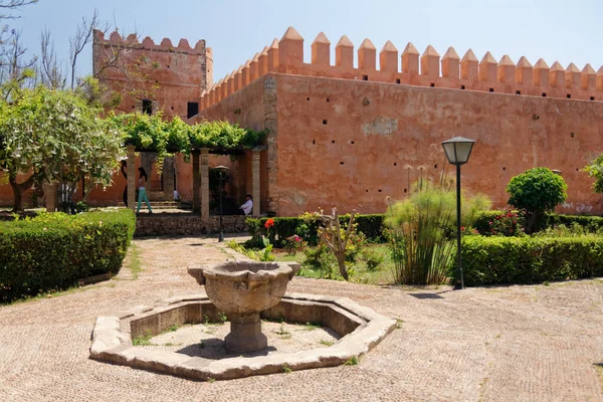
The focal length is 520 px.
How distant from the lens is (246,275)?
4.79 m

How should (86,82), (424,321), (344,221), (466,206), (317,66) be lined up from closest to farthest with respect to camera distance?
(424,321), (466,206), (344,221), (317,66), (86,82)

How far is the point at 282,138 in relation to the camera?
50.9 ft

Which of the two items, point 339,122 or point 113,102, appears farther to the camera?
point 113,102

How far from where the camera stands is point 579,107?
19266mm

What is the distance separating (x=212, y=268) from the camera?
5277 mm

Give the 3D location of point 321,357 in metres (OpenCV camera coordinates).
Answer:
(0.15, 1.22, 4.04)

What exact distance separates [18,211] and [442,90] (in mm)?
13151

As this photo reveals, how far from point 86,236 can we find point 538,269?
688cm

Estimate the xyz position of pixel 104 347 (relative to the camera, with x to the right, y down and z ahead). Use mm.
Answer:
(-1645, 1218, 4316)

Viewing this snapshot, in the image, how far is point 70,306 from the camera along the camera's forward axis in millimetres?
6184

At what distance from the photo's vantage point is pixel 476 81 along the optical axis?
691 inches

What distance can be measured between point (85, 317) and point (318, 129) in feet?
36.8

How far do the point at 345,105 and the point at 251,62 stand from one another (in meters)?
3.48

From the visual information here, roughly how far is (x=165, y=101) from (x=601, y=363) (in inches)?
936

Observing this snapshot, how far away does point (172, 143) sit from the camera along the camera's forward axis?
50.2ft

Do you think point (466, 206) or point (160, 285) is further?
point (466, 206)

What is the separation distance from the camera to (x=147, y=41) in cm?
2488

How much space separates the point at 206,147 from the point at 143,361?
12.1 m

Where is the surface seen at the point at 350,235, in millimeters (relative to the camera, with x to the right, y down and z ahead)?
(912, 649, 9695)

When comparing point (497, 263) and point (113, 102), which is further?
point (113, 102)

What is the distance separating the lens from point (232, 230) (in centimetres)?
1587

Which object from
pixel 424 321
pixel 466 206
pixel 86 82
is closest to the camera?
pixel 424 321
